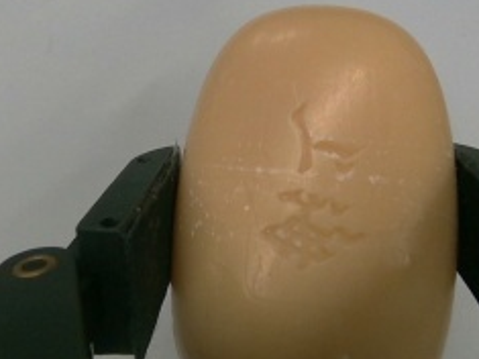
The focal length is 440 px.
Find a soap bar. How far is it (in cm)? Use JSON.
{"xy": [314, 233], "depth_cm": 7.7}
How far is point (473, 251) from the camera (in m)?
0.09
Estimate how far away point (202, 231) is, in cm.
8.1
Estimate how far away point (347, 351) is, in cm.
7.4
